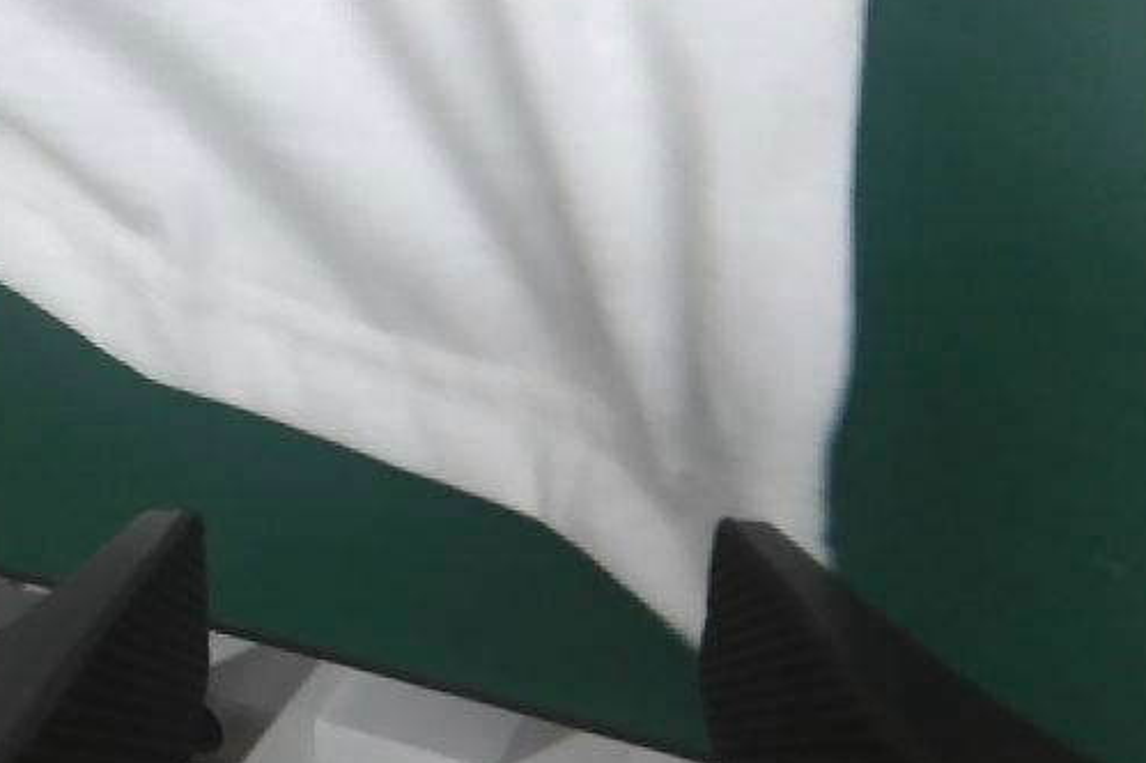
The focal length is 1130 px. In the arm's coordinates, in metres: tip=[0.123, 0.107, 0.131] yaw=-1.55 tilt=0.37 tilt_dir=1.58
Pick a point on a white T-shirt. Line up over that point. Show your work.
White T-shirt: at (416, 127)
Where the gripper would land: (586, 392)
Gap right in the image: about -0.027 m
Gap up in the image: about 0.039 m
Image right, in the arm's axes = (cos(yaw), sin(yaw)) = (cos(-1.55), sin(-1.55)) = (0.021, -1.000)
Image up, in the arm's axes = (-sin(yaw), cos(yaw)) = (1.000, 0.021)
Move = gap right * image right + gap up * image up = -0.027 * (0.021, -1.000) + 0.039 * (1.000, 0.021) = (0.038, 0.028) m
Target = tip + move = (0.123, 0.107) + (0.038, 0.028) = (0.161, 0.135) m
Distance to move = sqrt(0.038^2 + 0.028^2) = 0.047 m
Already lined up (within 0.02 m)? 0.047 >= 0.02, so no
